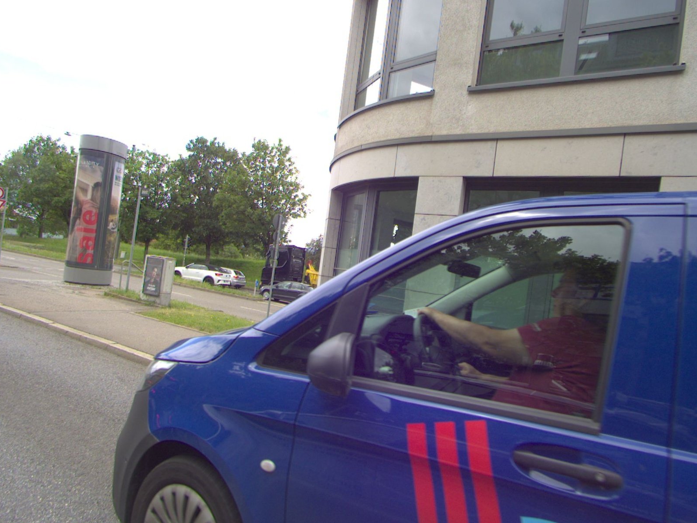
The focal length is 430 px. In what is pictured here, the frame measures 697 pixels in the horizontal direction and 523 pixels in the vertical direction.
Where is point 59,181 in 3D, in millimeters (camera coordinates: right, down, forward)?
(-27199, -7185, 40459)

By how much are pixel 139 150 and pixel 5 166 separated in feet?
70.9

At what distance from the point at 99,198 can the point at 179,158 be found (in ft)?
95.8

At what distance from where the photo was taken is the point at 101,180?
1434 cm

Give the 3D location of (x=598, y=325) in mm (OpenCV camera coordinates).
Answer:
(886, 219, 1528)

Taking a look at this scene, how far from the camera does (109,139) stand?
1444 cm

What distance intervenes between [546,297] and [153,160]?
138 feet

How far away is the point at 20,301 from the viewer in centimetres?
866

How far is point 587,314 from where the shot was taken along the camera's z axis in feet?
5.08

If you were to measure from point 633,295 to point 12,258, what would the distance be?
3302 centimetres

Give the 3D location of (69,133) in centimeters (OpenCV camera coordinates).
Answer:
(-2376, -1044, 3666)

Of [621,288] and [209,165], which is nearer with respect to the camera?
[621,288]

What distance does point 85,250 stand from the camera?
46.6 feet

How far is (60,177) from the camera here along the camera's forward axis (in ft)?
132

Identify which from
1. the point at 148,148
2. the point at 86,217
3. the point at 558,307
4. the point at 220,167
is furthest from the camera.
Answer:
the point at 220,167

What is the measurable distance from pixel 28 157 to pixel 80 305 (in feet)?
191

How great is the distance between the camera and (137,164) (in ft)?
121

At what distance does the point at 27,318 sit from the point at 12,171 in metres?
58.7

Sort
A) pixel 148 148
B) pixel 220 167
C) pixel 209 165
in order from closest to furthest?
pixel 148 148, pixel 220 167, pixel 209 165

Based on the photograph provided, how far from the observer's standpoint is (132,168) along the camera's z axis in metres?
36.7

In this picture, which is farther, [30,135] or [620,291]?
[30,135]

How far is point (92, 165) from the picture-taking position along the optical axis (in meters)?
14.2
